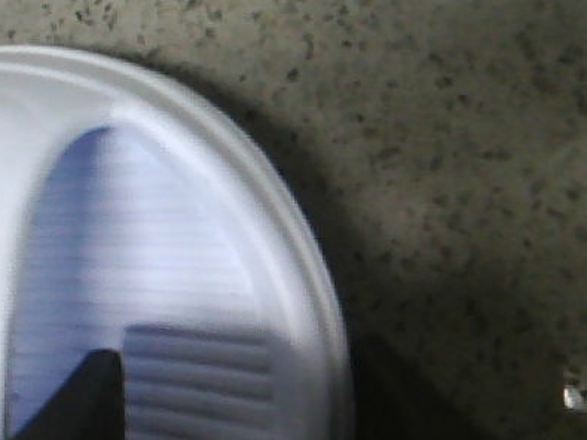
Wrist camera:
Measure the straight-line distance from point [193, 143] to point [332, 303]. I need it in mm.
34 millimetres
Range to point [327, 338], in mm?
111 millimetres
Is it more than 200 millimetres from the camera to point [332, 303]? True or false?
false
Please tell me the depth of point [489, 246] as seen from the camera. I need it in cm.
13.2 centimetres
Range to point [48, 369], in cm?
12.5 centimetres
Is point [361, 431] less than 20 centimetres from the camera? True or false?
true
